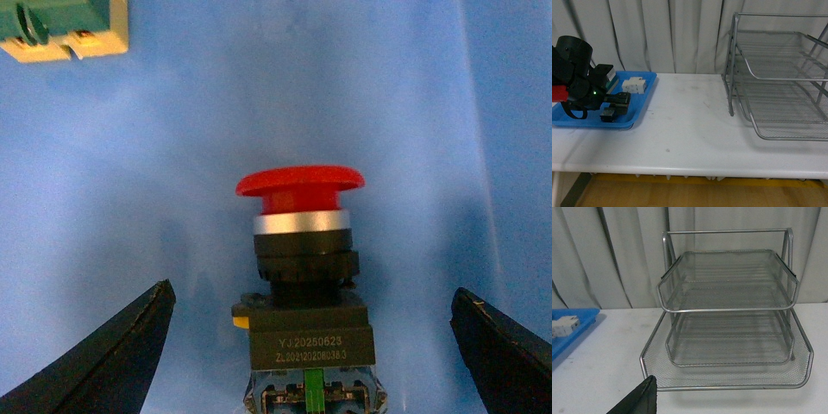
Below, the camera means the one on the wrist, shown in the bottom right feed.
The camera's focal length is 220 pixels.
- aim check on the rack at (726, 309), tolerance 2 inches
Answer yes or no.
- No.
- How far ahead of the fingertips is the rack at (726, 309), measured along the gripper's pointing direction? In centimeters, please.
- That'd be 27 centimeters.
